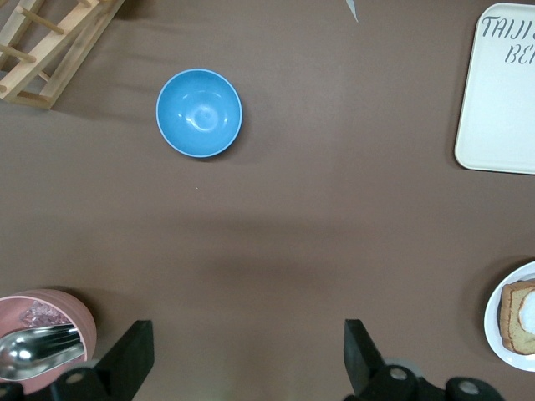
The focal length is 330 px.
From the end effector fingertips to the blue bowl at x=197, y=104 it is 18 in.
